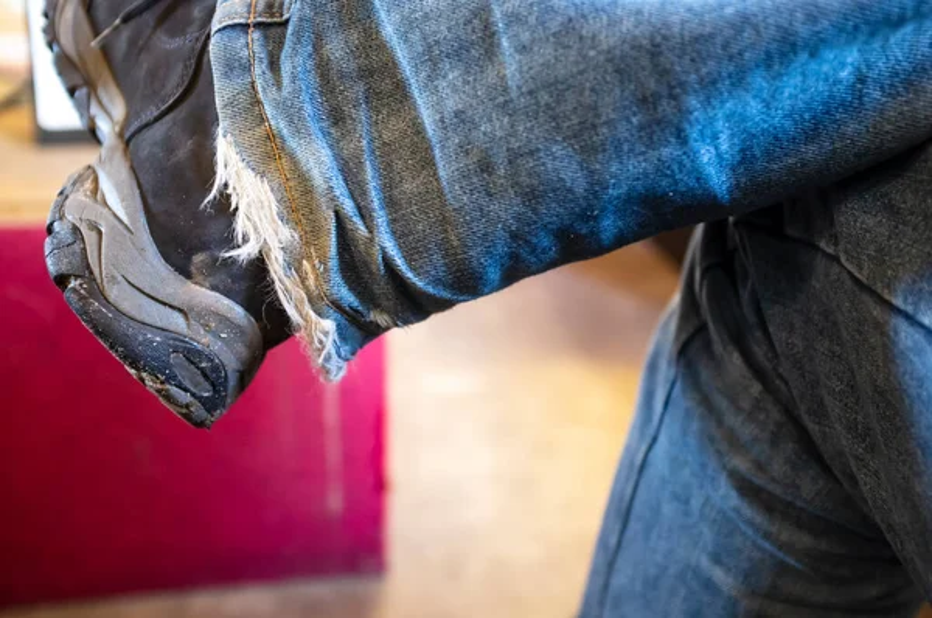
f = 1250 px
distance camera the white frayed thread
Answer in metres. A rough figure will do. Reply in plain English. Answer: I'd say 0.48 m.
